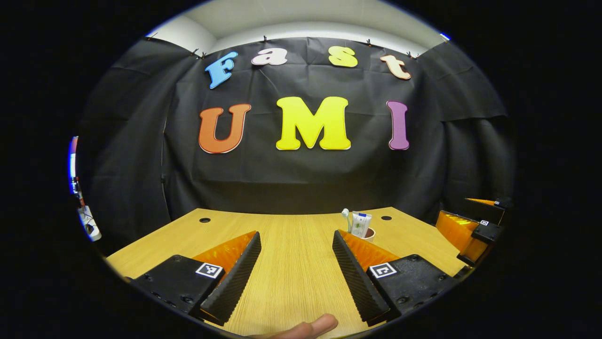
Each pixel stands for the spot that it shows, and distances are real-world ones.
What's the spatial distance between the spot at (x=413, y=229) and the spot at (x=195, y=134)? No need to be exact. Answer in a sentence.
My estimate is 0.99 meters.

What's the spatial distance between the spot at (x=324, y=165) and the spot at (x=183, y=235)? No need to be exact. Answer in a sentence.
My estimate is 0.58 meters.

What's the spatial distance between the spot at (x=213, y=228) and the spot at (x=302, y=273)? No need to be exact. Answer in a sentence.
My estimate is 0.33 meters.

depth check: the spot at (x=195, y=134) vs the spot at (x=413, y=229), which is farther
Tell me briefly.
The spot at (x=195, y=134), I'd say.

